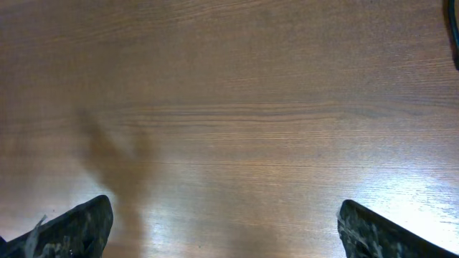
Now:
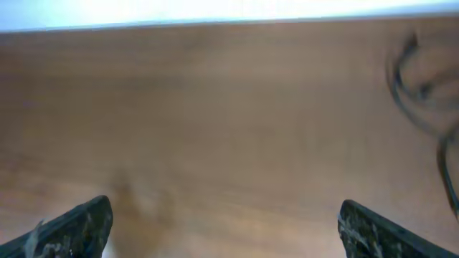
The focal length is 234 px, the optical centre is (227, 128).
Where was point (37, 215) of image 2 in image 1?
[27, 174]
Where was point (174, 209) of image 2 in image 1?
[149, 140]
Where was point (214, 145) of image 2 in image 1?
[170, 59]
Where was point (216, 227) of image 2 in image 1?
[194, 148]
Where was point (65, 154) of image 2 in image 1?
[23, 110]
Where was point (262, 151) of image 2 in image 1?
[225, 53]
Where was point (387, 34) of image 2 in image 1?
out of view
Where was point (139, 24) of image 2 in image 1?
out of view
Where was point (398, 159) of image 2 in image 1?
[391, 22]
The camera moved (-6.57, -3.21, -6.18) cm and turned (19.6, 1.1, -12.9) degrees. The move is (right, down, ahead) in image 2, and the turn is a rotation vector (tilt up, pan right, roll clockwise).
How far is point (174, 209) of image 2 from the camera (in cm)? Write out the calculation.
In image 1: (149, 140)
Lens distortion: small
With the camera's turn undone = (149, 140) rotated by (-19.6, -1.1, 12.9) degrees = (128, 204)
Shift in x = 128 − 174 = -46 px
Pixels from centre = 128 − 227 = -99 px
Depth = (focal length × move right − pixels from centre × move ahead) / shift = (234 × (-6.57) − (-99) × (-6.18)) / (-46) = (-1537.38 − 611.82) / (-46) = -2149.2 / (-46) = 46.7 cm
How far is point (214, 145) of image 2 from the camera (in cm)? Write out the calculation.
In image 1: (170, 59)
Lens distortion: small
With the camera's turn undone = (170, 59) rotated by (-19.6, -1.1, 12.9) degrees = (175, 129)
Shift in x = 175 − 214 = -39 px
Pixels from centre = 175 − 227 = -52 px
Depth = (focal length × move right − pixels from centre × move ahead) / shift = (234 × (-6.57) − (-52) × (-6.18)) / (-39) = (-1537.38 − 321.36) / (-39) = -1858.74 / (-39) = 47.7 cm
